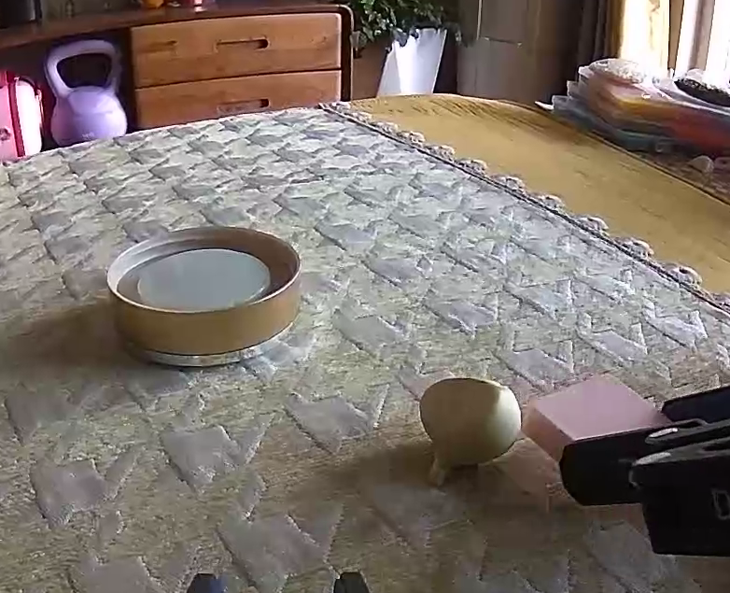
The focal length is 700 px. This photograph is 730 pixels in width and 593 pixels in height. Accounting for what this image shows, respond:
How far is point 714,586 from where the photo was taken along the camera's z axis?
17.2cm

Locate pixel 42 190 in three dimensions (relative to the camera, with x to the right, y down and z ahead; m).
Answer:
(-0.200, -0.073, 0.406)

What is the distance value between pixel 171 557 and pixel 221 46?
1493mm

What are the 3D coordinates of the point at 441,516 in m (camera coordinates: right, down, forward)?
(0.022, 0.062, 0.191)

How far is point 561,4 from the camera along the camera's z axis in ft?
5.482

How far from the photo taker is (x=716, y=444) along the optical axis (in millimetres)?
118

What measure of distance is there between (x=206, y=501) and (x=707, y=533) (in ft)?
0.444

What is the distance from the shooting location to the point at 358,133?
20.69 inches

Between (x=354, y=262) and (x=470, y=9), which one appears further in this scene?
(x=470, y=9)

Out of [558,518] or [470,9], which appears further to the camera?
[470,9]

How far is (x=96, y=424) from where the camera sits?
21.7cm

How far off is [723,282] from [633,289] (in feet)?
0.231

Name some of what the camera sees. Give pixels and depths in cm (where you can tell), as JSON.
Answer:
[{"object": "block", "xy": [597, 415]}, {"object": "round gold tin", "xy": [205, 307], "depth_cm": 24.9}, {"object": "ball", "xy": [469, 415], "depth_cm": 20.1}]

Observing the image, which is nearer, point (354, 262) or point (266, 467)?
point (266, 467)

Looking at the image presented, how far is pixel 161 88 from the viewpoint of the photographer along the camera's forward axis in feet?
4.823

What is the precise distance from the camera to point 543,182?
45.9 cm

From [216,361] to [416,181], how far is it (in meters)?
0.230

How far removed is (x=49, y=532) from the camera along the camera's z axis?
17.4cm
